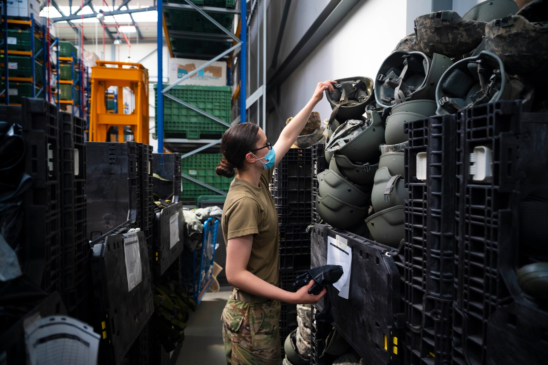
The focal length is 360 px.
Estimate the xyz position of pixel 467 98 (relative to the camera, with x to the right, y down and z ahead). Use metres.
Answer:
(0.73, -0.32, 1.36)

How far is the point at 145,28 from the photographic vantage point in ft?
45.2

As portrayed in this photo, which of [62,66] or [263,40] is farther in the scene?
[62,66]

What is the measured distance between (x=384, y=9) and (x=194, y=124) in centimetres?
336

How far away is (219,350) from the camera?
3271 mm

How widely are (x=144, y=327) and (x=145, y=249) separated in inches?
19.6

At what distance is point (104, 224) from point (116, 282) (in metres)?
0.83

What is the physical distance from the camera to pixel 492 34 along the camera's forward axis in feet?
4.09

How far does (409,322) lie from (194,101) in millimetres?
5062

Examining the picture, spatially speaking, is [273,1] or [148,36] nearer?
[273,1]

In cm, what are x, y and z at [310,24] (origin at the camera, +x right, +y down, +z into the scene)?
(55, -243, 553)

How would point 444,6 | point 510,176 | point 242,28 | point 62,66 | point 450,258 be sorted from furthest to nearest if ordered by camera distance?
point 62,66, point 242,28, point 444,6, point 450,258, point 510,176

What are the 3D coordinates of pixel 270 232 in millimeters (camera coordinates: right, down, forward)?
(-16, 230, 1652)

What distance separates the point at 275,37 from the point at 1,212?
25.5 feet

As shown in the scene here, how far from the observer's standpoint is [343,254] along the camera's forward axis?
5.21 ft

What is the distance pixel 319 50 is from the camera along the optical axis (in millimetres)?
5633

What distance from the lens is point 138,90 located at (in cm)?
586

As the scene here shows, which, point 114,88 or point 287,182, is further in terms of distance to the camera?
point 114,88

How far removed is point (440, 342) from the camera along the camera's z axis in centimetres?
107

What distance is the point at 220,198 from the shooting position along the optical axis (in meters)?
5.53

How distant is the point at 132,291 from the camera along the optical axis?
1.72 m

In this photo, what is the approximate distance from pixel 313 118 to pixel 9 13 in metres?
6.90

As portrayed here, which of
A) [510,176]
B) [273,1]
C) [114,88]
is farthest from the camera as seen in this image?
[114,88]
